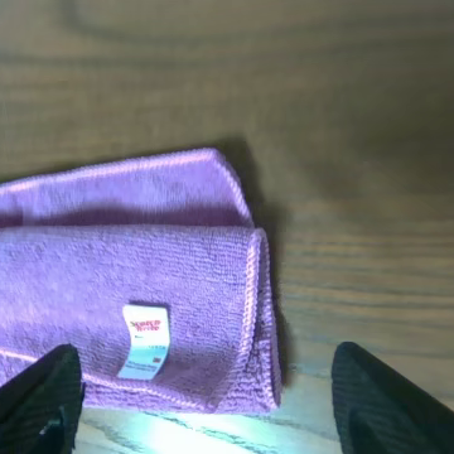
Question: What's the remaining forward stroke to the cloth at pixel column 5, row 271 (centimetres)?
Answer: 11.7 centimetres

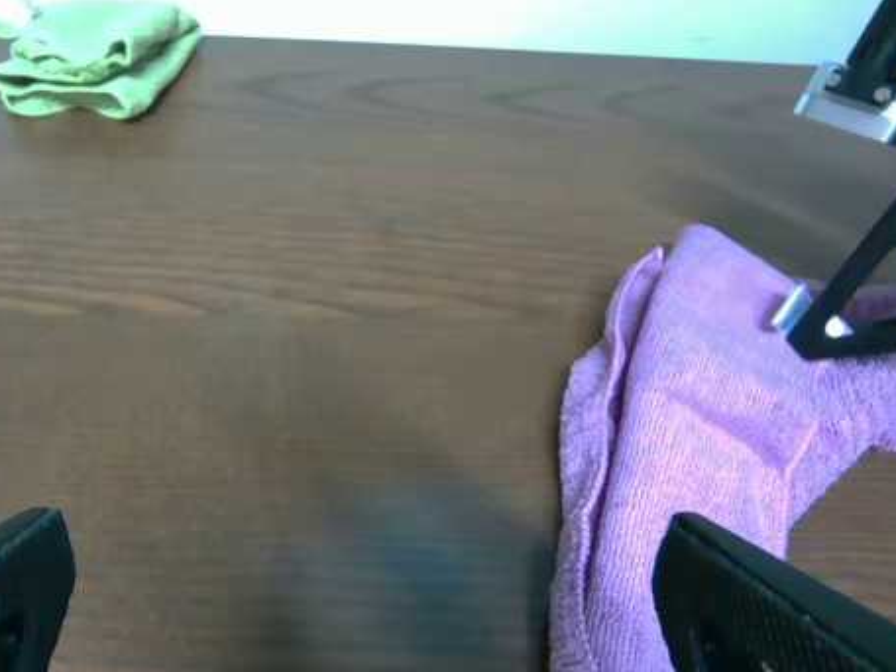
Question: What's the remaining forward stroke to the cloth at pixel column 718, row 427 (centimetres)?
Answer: 14.4 centimetres

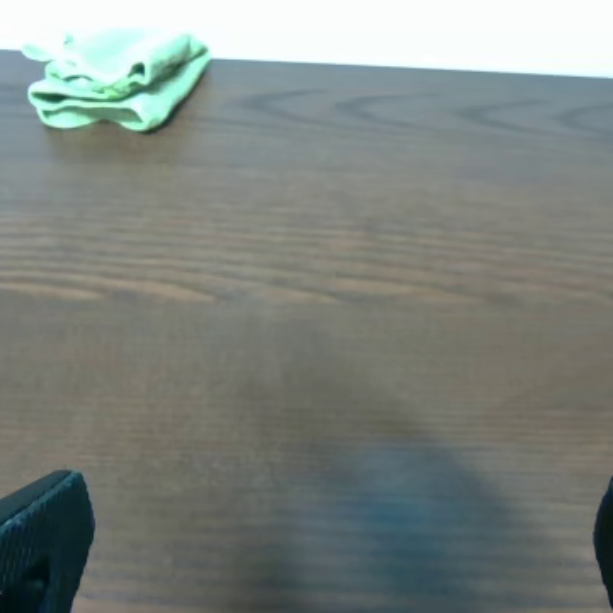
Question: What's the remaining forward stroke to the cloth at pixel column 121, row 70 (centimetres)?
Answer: 39.7 centimetres

